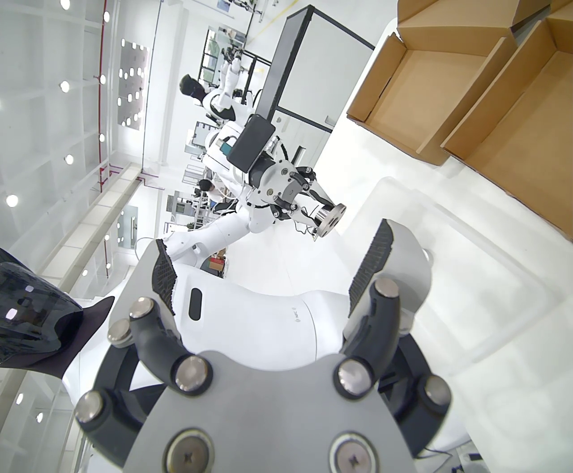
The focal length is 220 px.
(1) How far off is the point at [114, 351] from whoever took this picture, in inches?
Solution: 2.8 in
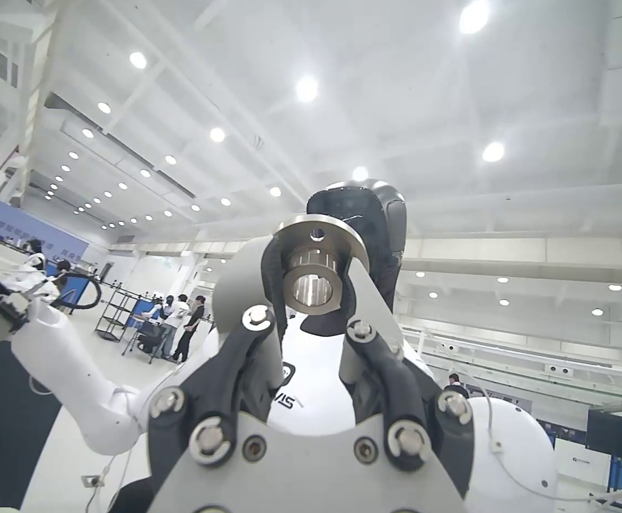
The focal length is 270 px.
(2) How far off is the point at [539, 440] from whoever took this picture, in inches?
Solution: 10.0 in
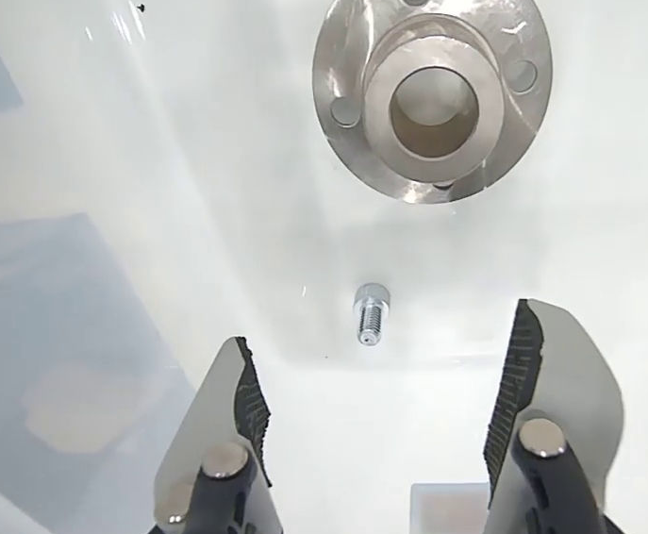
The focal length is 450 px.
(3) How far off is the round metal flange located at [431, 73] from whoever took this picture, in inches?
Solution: 3.9 in
